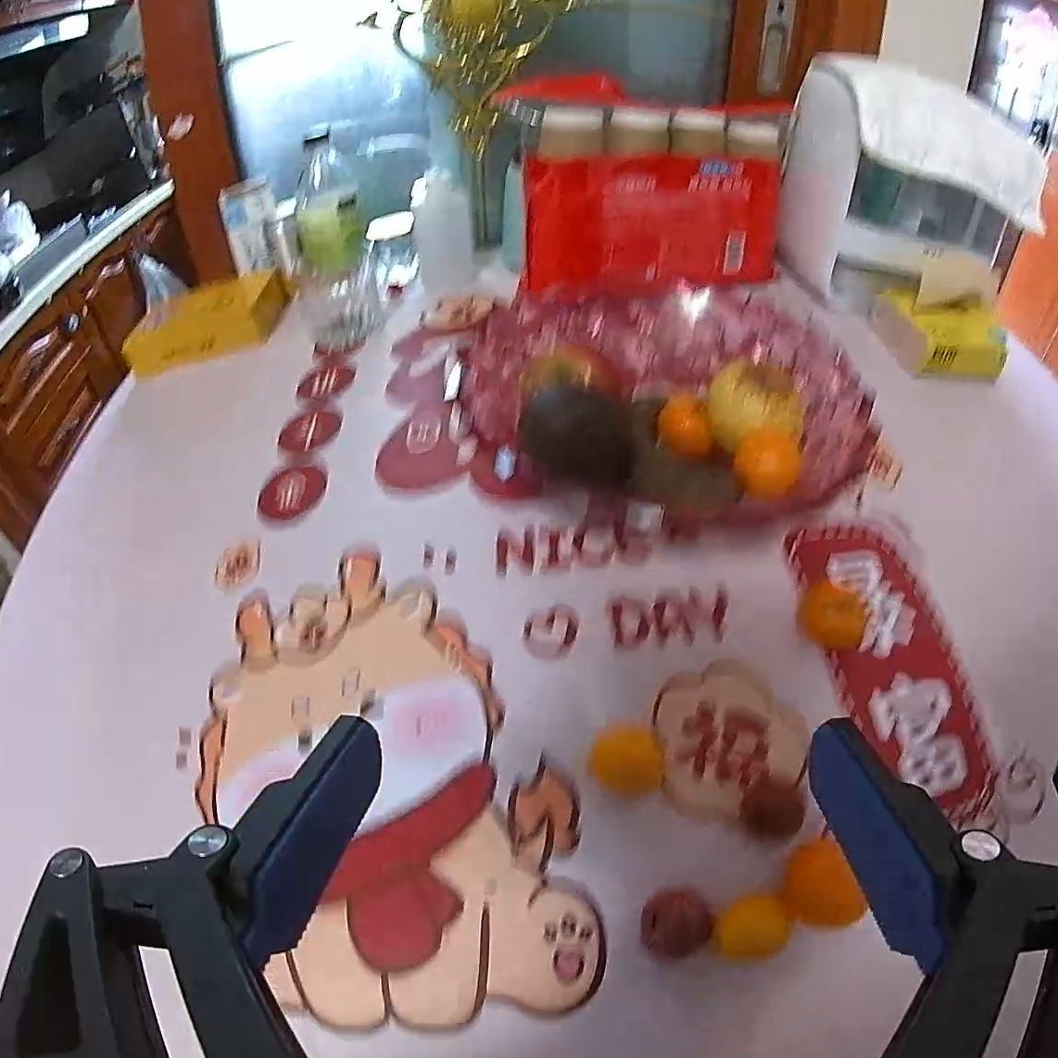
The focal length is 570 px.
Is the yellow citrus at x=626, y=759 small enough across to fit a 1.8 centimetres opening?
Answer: No.
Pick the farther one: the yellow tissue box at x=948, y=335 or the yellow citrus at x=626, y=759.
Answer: The yellow tissue box.
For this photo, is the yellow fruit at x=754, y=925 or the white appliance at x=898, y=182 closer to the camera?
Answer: The yellow fruit.
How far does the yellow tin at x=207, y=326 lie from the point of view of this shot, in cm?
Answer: 46 centimetres.
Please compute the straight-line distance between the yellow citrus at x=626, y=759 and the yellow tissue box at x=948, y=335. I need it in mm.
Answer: 510 millimetres.
